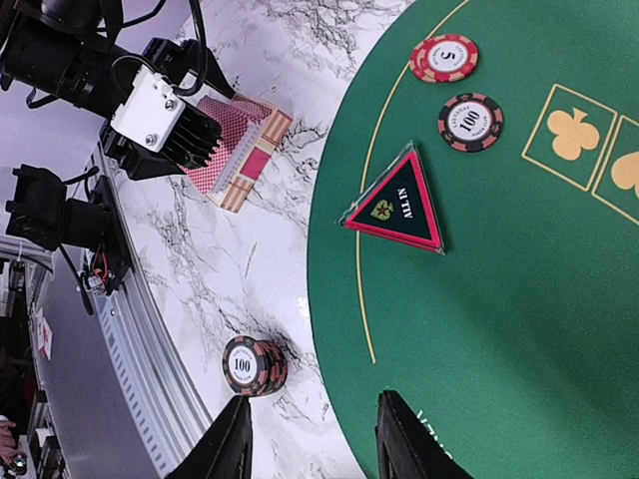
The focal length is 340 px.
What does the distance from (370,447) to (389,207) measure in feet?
0.476

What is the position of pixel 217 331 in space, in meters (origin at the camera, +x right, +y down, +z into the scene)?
(-0.076, 0.077, 0.265)

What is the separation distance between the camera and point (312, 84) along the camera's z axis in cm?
26.3

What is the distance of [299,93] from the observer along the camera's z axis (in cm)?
26.8

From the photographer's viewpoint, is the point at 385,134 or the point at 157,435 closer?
the point at 385,134

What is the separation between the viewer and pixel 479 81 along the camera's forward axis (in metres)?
0.184

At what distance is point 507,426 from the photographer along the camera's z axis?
0.139m

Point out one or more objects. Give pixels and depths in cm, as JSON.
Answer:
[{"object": "triangular black button", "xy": [394, 205], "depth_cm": 19.7}]

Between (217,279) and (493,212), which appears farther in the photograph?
(217,279)

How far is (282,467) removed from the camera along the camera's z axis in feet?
0.681

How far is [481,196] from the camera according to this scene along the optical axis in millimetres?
174

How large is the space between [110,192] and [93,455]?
1.326 feet

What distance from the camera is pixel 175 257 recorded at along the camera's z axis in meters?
0.316

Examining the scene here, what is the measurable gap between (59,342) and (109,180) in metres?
0.323

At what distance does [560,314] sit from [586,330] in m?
0.017

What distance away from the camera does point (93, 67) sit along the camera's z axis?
0.190m

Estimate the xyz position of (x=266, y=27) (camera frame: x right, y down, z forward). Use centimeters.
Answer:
(-4.8, -22.4, 31.9)

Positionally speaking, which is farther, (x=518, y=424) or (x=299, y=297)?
(x=299, y=297)
